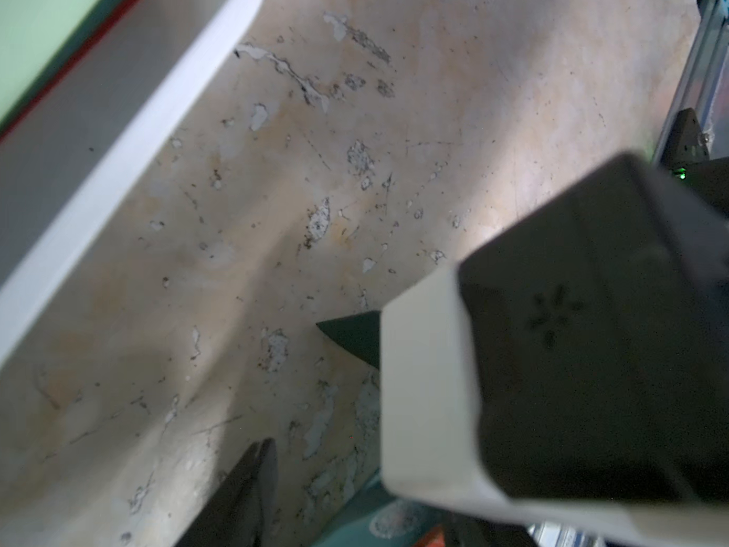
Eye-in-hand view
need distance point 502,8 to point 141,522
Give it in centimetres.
My estimate is 30.5 centimeters.

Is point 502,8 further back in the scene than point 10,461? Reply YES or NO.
YES

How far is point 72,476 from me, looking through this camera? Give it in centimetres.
Maybe 11.2 centimeters.

